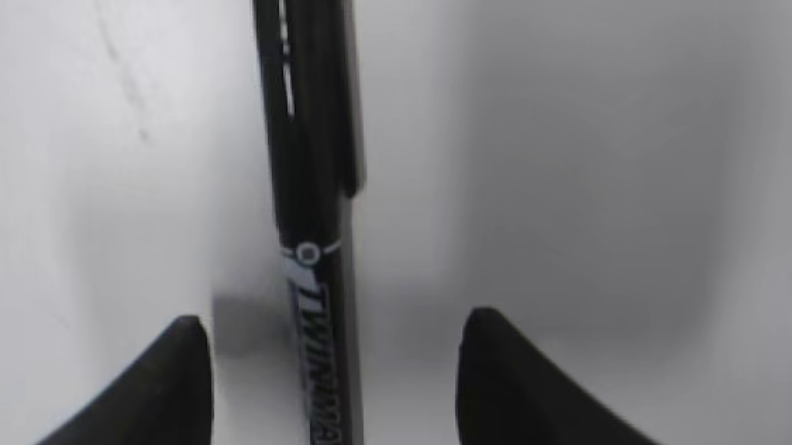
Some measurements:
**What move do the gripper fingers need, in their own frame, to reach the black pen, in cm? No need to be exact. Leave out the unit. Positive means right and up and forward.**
-1, +6, +0

